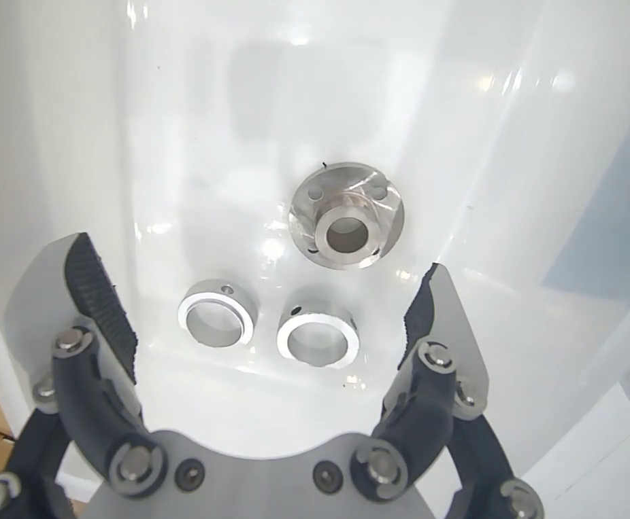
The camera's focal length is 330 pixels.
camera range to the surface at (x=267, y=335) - 215 millimeters
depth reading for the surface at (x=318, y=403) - 247 millimeters
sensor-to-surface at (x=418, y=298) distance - 119 millimeters
